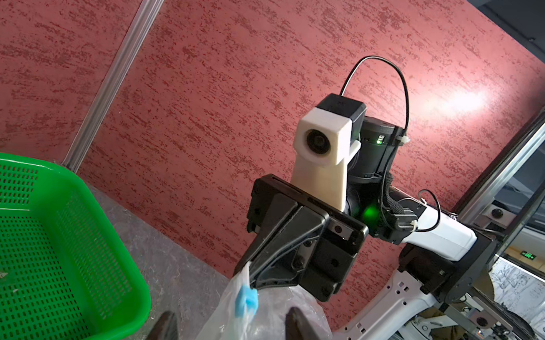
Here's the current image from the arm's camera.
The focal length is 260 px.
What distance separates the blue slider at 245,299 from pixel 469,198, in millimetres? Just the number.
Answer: 895
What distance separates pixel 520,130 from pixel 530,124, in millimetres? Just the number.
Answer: 23
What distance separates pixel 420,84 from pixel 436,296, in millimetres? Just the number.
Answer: 523
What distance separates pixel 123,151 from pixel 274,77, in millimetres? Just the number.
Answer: 491
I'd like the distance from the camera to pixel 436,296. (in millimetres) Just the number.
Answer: 490
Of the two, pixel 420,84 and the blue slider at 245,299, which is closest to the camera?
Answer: blue slider at 245,299
